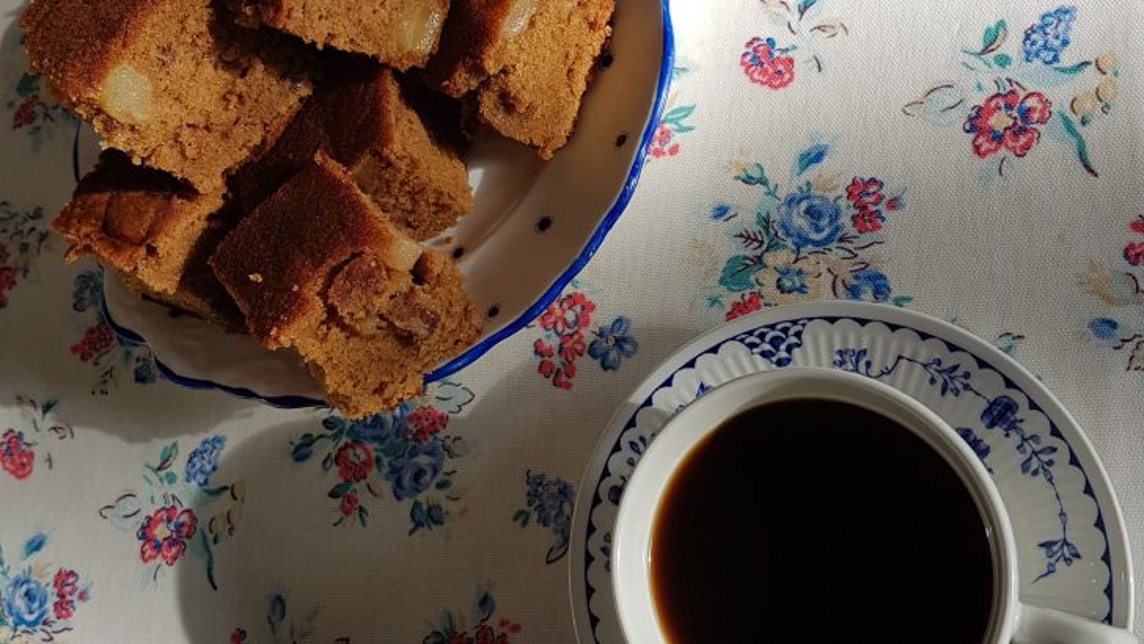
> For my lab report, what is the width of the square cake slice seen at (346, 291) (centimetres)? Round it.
Best guess: 4 centimetres.
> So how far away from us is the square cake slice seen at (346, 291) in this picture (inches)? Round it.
It's roughly 16 inches from the lens.
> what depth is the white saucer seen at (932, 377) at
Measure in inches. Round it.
15 inches.
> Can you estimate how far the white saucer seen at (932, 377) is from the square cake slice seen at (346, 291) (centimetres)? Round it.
roughly 15 centimetres
